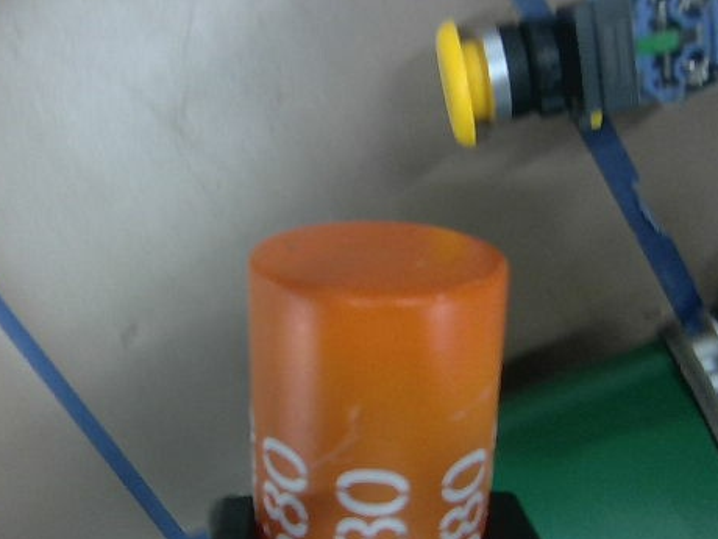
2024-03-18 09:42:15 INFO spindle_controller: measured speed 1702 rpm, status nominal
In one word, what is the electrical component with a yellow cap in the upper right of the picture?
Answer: Button
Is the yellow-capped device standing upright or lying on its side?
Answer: Lying on its side
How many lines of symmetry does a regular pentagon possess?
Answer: A regular pentagon possesses five lines of symmetry.
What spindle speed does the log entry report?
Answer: 1702 rpm
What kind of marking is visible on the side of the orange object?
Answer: White printed numbers
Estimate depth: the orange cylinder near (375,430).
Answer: 11.1 centimetres.
